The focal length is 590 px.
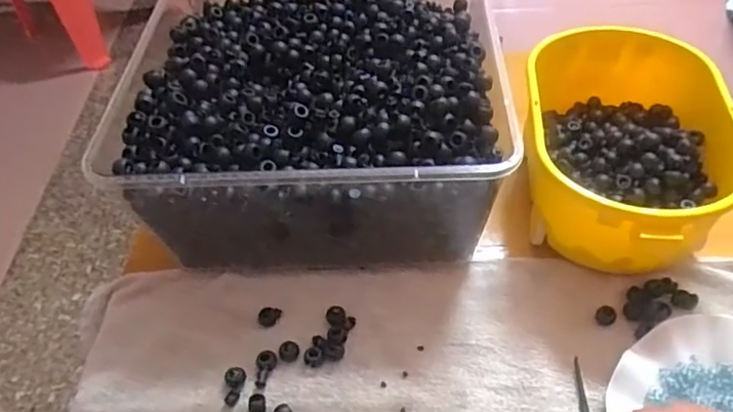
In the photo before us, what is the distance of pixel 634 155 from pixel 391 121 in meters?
0.216

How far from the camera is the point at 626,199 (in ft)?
1.534

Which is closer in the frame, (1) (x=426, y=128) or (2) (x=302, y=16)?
(1) (x=426, y=128)

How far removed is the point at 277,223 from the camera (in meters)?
0.457

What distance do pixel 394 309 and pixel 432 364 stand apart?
58 mm

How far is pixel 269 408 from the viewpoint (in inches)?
16.85

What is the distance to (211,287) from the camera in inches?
19.63

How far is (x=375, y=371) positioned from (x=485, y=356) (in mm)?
86

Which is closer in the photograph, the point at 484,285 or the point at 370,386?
the point at 370,386

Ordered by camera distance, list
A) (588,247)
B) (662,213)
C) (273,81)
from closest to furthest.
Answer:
(662,213) → (588,247) → (273,81)

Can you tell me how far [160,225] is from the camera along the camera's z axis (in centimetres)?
46.1

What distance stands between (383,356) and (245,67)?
0.919 ft

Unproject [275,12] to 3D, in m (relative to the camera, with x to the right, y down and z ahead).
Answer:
(-0.084, -0.181, 0.568)

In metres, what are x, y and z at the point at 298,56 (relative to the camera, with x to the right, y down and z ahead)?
(-0.060, -0.134, 0.543)

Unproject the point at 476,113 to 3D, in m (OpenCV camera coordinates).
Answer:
(0.086, -0.072, 0.456)

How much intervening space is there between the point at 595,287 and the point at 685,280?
7.9 cm

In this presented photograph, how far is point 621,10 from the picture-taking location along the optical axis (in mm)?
1887

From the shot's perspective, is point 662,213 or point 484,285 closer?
point 662,213

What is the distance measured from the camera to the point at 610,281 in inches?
18.84

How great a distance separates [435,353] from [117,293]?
10.68 inches

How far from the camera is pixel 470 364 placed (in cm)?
44.5

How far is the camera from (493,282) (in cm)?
49.3

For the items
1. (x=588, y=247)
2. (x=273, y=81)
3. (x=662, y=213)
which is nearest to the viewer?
(x=662, y=213)
